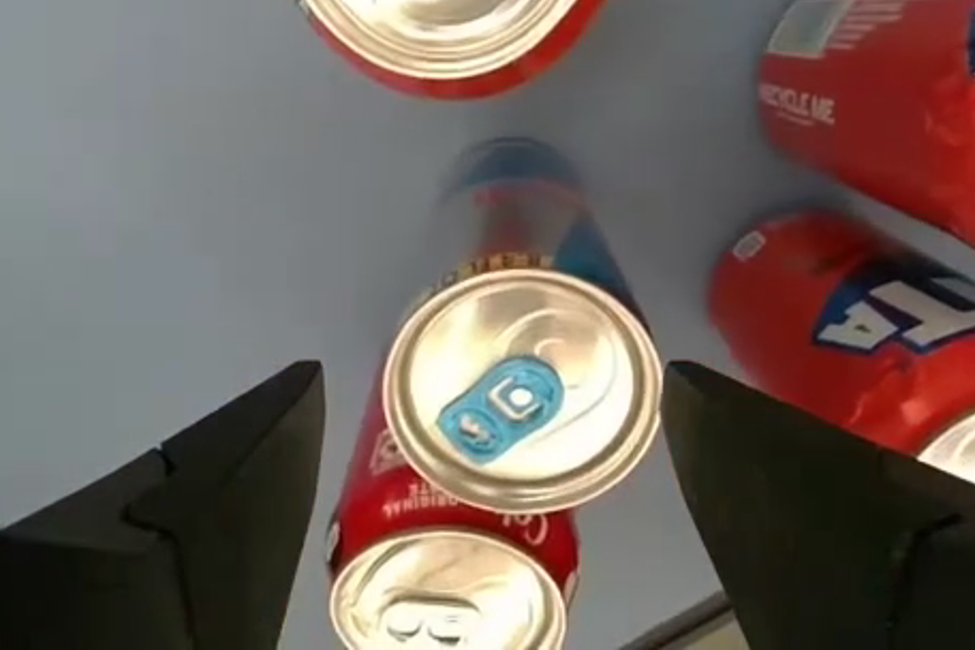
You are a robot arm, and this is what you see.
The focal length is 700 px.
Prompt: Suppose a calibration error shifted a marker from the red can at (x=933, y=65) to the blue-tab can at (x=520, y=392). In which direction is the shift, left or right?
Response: left

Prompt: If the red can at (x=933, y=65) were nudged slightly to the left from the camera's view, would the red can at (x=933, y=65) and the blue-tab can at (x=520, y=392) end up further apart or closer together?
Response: closer together

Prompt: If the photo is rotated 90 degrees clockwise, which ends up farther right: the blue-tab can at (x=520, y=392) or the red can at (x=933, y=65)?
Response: the red can

